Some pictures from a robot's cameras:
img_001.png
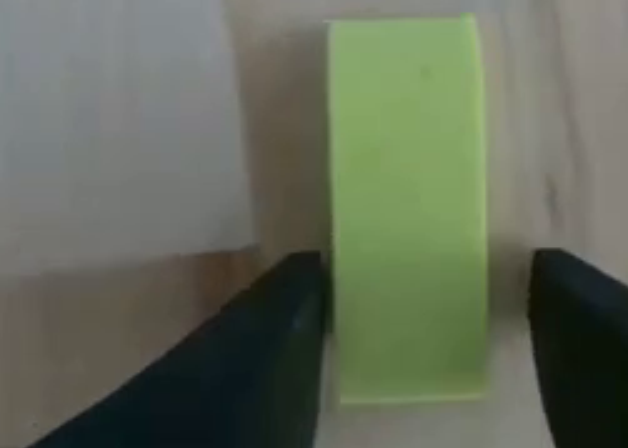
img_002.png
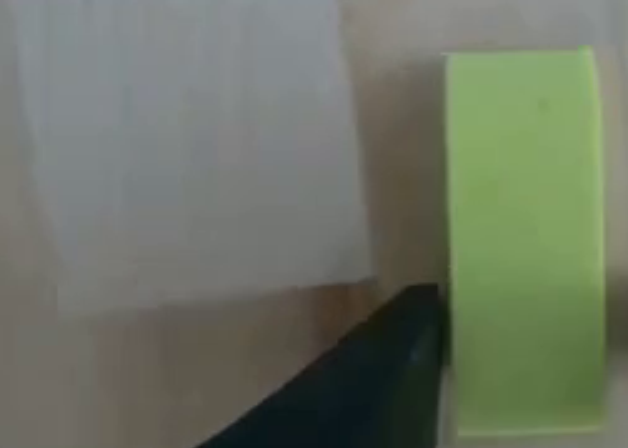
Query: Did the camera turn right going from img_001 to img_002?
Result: no
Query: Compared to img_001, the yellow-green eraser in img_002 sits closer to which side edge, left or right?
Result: right
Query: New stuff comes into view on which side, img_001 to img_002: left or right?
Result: left
